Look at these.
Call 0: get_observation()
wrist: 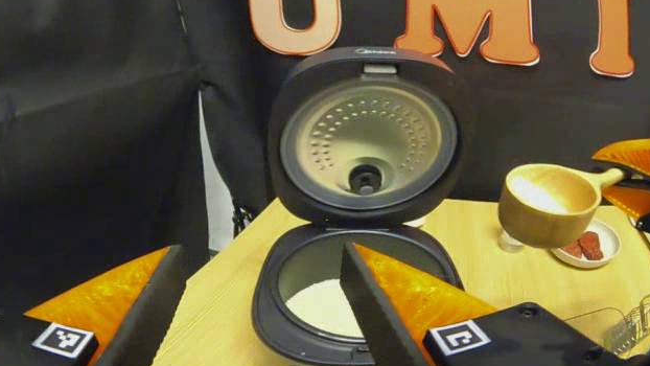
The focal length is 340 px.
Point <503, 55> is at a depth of 650 mm.
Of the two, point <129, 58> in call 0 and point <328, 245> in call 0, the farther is point <129, 58> in call 0.
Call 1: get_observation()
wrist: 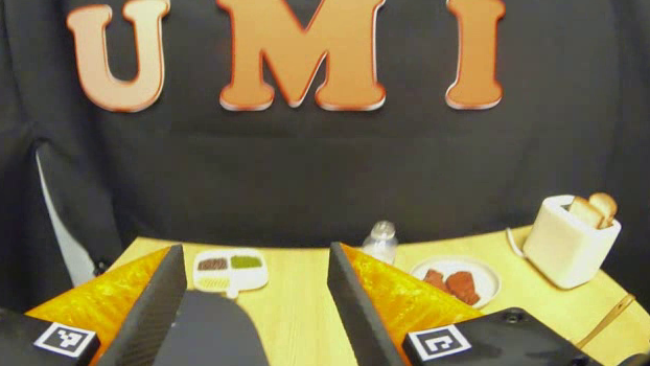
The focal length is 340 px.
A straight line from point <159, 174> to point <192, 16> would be 468 mm long.
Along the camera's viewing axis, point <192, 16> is 624 mm out.
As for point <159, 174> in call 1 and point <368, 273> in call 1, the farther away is point <159, 174> in call 1.
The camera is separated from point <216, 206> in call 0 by 1327 mm.
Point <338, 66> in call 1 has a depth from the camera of 663 mm.
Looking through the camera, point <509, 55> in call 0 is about 644 mm away.
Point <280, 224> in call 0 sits 755 mm from the camera.
